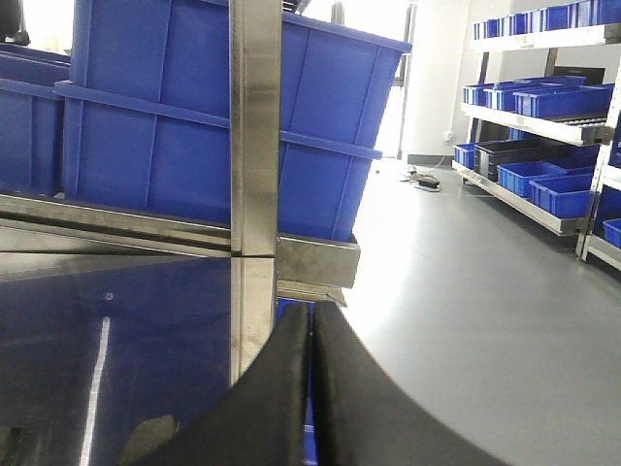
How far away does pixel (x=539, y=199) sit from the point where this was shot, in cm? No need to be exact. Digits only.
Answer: 343
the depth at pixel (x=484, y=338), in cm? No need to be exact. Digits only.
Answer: 219
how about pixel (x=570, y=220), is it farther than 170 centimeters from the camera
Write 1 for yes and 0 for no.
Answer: 1
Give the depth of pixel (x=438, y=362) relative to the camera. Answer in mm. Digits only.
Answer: 2002
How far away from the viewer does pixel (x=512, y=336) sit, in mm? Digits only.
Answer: 2210
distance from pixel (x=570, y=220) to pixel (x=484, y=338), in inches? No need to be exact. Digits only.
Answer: 57
